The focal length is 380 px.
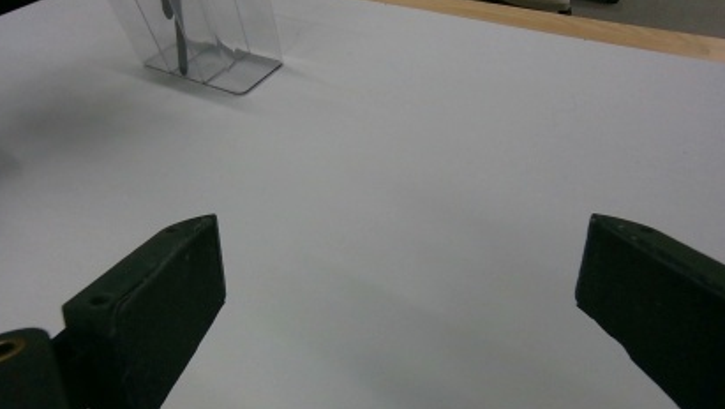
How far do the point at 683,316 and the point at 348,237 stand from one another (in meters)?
0.161

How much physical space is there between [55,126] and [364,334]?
0.972 feet

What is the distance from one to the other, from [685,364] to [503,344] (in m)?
0.109

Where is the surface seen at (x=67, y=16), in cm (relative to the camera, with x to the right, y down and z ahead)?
(-34.0, -21.7, 44.1)

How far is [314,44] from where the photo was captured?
14.22 inches

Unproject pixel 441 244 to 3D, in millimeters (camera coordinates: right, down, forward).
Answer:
(43, 21, 206)

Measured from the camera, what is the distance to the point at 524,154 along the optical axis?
0.248 meters

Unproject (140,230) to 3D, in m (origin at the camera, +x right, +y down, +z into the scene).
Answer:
(-0.130, 0.015, 0.225)

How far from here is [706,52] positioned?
0.352m

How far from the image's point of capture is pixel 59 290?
200 millimetres

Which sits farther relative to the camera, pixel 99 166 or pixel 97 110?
pixel 97 110

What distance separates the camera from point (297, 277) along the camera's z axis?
197mm

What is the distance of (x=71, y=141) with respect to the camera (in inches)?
11.19

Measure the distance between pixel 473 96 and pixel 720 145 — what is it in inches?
6.30

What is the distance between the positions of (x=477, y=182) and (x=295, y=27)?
0.267m

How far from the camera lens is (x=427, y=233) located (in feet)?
0.693

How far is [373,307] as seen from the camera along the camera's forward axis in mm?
184

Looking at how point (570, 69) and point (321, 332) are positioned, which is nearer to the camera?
point (321, 332)

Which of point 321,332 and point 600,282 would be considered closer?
point 600,282

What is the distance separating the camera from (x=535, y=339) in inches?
6.69

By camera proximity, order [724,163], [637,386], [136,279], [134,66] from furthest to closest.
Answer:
[134,66], [724,163], [637,386], [136,279]

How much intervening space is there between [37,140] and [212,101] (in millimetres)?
130

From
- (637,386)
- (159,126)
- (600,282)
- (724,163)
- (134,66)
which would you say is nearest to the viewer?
(600,282)
